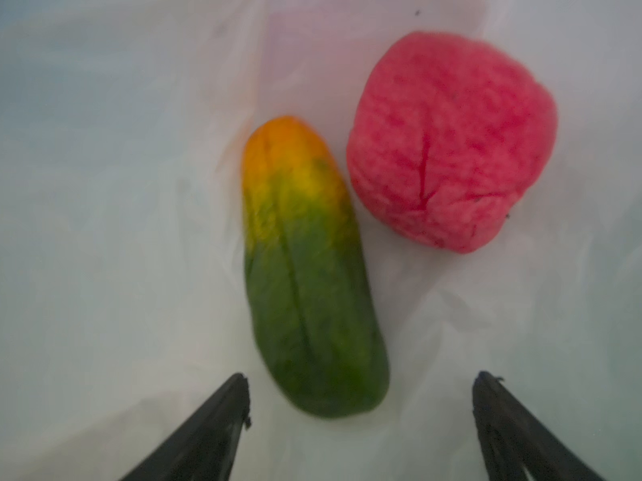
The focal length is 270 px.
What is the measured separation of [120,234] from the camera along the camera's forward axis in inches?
7.98

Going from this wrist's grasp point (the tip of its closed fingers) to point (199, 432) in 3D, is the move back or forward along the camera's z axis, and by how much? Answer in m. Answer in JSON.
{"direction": "back", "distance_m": 0.023}

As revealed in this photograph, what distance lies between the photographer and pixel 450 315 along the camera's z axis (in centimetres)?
11.4

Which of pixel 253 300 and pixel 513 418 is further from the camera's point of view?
pixel 253 300

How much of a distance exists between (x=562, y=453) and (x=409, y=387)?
0.062 meters

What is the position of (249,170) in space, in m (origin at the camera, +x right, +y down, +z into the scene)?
(-0.033, -0.032, 0.137)

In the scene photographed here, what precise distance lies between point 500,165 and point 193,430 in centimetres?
10.8

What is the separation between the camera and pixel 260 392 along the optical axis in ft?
0.455

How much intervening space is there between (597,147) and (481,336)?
10.1 cm

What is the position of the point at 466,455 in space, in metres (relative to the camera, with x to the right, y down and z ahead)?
(0.056, 0.079, 0.099)

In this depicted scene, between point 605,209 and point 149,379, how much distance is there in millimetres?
240

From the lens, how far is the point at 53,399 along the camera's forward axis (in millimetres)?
182

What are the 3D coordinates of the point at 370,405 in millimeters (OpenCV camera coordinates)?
(22, 65, 112)

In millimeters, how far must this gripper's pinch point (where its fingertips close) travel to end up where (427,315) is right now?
46

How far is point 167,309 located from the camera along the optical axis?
172 millimetres

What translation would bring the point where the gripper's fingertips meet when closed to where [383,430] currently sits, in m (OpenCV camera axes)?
(0.014, 0.027, 0.018)

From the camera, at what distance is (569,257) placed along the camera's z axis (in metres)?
0.102

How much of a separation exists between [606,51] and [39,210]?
393mm

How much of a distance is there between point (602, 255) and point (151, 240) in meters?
0.244

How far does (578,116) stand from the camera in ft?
0.378

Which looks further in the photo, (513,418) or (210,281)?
(210,281)

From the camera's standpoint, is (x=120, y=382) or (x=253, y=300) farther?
(x=120, y=382)

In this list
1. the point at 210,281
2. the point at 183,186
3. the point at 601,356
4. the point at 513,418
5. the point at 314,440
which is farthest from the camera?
the point at 183,186

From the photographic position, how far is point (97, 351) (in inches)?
7.12

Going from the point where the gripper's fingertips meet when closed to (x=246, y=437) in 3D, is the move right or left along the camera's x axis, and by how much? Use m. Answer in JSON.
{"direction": "left", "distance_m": 0.047}

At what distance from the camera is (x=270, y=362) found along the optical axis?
0.121 m

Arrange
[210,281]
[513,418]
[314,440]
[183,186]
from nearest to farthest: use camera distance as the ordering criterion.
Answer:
1. [513,418]
2. [314,440]
3. [210,281]
4. [183,186]
